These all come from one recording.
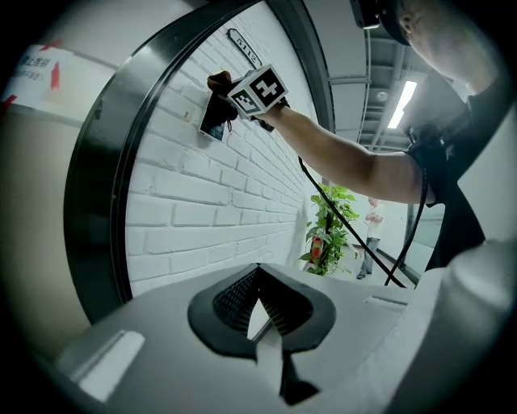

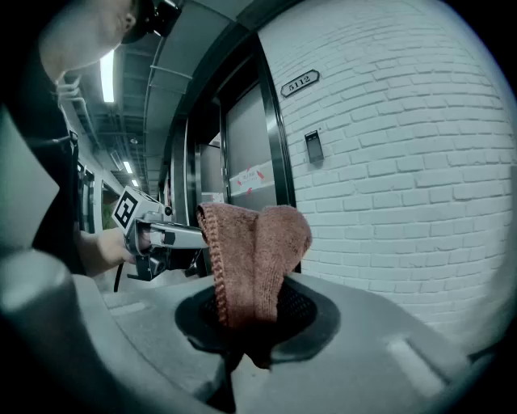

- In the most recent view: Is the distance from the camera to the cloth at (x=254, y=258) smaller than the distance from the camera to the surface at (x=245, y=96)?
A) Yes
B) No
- A
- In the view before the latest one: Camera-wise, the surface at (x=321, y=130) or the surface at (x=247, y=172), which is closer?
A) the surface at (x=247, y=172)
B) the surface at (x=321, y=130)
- B
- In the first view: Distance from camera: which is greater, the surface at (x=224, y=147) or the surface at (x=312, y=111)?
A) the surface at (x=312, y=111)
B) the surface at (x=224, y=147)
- A
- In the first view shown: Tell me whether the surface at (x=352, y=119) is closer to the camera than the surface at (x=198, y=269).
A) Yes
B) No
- B
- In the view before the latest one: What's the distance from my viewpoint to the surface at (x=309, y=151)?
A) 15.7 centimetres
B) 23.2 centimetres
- B
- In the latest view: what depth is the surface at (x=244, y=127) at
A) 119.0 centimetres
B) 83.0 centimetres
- A
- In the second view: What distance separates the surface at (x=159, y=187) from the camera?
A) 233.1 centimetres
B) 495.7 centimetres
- B
